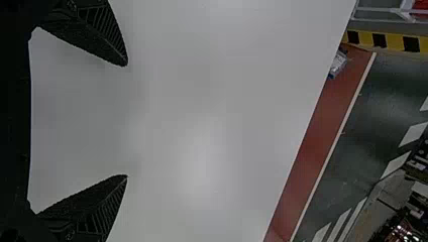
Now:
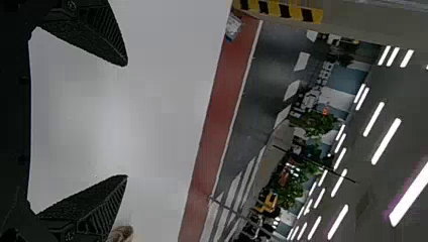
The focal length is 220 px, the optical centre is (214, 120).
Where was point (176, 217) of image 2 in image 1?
out of view
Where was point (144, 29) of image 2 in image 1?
[222, 102]
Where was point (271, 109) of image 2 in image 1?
[379, 153]
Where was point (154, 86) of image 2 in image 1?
[227, 156]
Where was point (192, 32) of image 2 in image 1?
[277, 98]
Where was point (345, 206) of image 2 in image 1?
out of view
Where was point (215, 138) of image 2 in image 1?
[301, 179]
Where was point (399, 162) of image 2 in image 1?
out of view
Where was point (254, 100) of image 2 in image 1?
[357, 142]
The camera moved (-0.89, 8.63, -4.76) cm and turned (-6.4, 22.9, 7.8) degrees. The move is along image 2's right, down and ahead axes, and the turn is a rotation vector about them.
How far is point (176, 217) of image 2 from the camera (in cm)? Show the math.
Same point in image 1: out of view, so can't triangulate
Depth by eye ≈ 68.2 cm
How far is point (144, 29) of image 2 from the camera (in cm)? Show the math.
Same point in image 1: (222, 102)
Lens distortion: small
With the camera's turn undone = (222, 102) rotated by (6.4, -22.9, -7.8) degrees = (125, 80)
Shift in y = 80 - 29 = 51 px
Pixels from centre = 80 - 120 = -40 px
Depth = (focal length · move down - pixels from centre · move ahead) / shift = (220 · 8.63 - (-40) · (-4.76)) / 51 = (1898.6 - 190.4) / 51 = 1708.2 / 51 = 33.5 cm
